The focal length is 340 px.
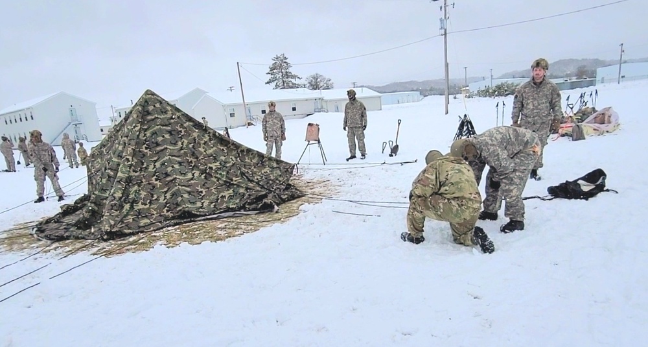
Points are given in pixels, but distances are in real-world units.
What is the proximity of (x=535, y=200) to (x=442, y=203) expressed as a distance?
1.95 meters

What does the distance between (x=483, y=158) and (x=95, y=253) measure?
4484 mm

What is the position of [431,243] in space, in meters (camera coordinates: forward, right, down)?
(3.47, 1.08, 0.71)

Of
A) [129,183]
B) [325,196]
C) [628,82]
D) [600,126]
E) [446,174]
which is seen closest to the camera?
[446,174]

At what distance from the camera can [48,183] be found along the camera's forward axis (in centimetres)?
1000

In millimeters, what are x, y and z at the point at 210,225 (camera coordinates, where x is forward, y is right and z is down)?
(4680, -1539, 706)

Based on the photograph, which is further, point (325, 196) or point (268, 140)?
point (268, 140)

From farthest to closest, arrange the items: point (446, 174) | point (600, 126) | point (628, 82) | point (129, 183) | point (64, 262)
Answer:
point (628, 82), point (600, 126), point (129, 183), point (64, 262), point (446, 174)

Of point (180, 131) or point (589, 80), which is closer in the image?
point (180, 131)

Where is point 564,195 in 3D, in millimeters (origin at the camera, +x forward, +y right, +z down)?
(4234, 2957, 271)

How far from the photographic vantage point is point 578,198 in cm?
414

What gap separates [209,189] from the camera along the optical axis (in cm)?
516

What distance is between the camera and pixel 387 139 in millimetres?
12273

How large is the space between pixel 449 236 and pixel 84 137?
39016 millimetres

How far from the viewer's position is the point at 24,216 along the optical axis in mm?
6359

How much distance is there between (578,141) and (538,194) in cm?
464

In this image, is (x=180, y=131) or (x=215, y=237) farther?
(x=180, y=131)

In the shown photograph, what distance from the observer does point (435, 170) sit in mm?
3244

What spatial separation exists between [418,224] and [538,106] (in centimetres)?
312

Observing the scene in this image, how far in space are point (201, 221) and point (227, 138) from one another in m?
1.45

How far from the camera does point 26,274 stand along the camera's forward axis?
363 cm

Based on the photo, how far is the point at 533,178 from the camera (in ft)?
17.5

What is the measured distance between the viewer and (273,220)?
186 inches
